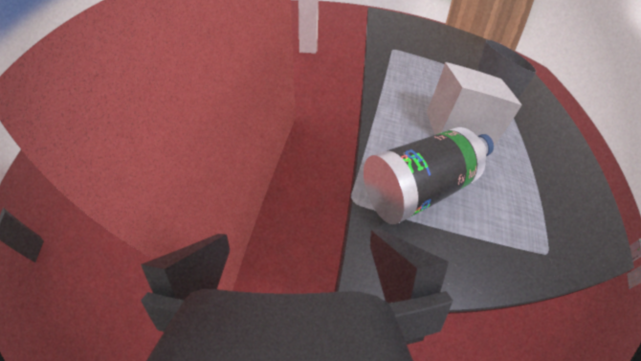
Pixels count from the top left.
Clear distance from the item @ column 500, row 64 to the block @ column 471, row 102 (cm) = 14.8
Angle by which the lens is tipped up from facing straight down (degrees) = 34
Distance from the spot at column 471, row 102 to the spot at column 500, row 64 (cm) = 25.7
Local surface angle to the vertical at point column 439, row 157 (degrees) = 79
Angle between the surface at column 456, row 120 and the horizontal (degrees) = 90
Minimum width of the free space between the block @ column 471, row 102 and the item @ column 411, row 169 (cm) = 1.7
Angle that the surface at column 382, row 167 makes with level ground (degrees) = 90
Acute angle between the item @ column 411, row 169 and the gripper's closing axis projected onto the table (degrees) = 20
